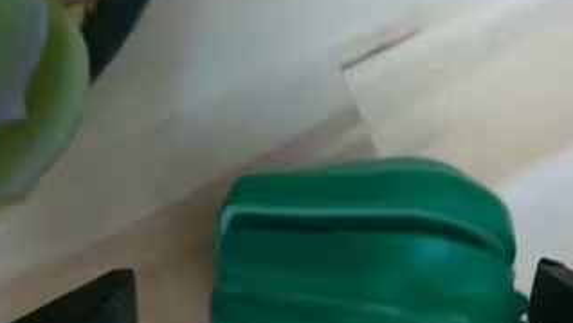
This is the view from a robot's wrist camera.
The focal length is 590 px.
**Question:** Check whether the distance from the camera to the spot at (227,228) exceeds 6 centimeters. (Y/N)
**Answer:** Y

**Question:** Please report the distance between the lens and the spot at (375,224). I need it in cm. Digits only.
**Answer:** 10.2

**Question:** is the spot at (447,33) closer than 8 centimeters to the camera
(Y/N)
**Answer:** N

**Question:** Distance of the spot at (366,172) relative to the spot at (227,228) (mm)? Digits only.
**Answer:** 28

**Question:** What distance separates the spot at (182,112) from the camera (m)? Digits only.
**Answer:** 0.120

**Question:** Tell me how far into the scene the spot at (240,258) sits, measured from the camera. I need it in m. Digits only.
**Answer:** 0.108

